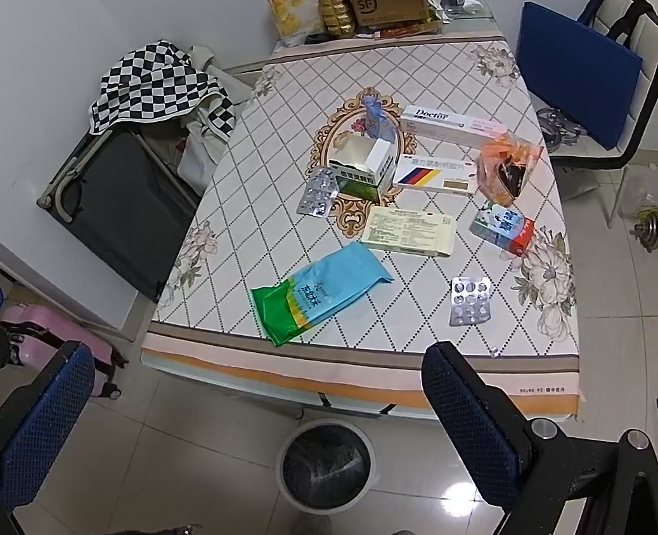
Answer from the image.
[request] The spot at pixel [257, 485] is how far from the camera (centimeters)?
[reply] 109.7 centimeters
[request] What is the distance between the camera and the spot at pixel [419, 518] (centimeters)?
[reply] 95.5 centimeters
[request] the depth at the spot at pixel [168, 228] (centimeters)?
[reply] 141.8 centimeters
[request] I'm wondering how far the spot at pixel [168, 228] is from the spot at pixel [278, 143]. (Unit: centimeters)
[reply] 81.7 centimeters
